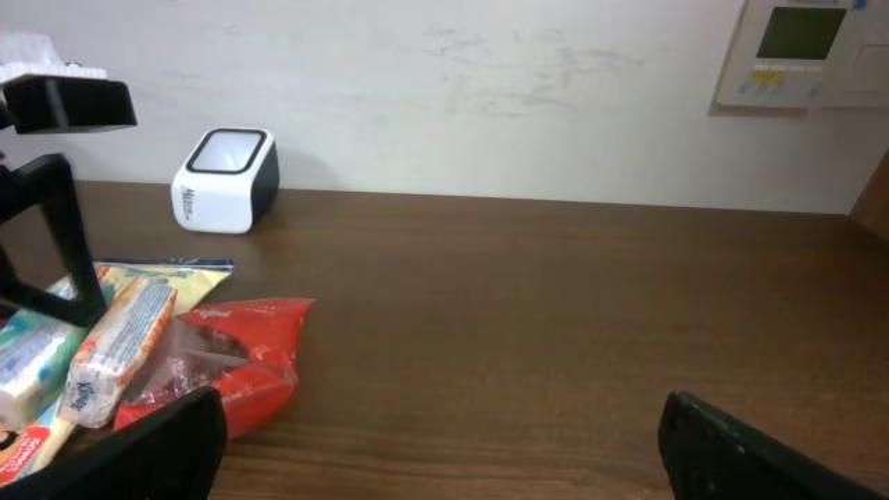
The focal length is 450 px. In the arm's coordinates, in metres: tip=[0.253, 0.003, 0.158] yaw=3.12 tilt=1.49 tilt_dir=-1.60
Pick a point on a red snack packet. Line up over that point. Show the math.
Red snack packet: at (227, 349)
Spot straight below the gripper: below the picture
Offset right in the picture ≈ -0.138 m
Offset up in the picture ≈ 0.161 m
Picture right, in the arm's axes = (cos(yaw), sin(yaw)) = (cos(3.12), sin(3.12)) = (-1.000, 0.022)
Picture up, in the arm's axes = (-sin(yaw), cos(yaw)) = (-0.022, -1.000)
Move = offset right · picture right + offset up · picture up = -0.138 · (-1.000, 0.022) + 0.161 · (-0.022, -1.000) = (0.134, -0.164) m
Goal = tip + move = (0.253, 0.003) + (0.134, -0.164) = (0.387, -0.161) m
Length of the move = √(0.134² + (-0.164)²) = 0.212 m
Lined up to begin with (within 0.02 m)? 0.212 ≥ 0.02, so no
